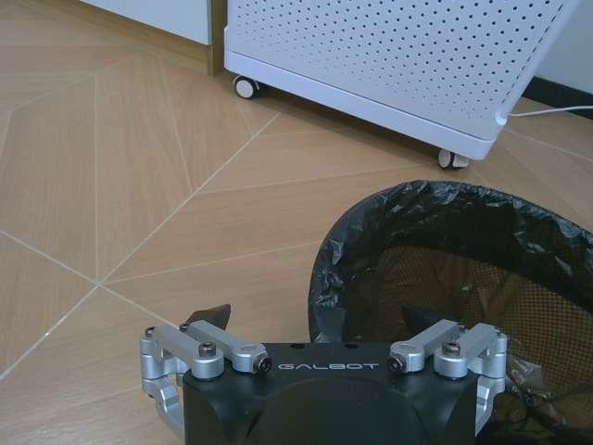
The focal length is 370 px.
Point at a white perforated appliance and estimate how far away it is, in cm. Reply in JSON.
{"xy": [437, 71], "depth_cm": 60.5}
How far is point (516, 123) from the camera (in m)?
0.92
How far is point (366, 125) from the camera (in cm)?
81.6
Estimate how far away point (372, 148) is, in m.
0.76
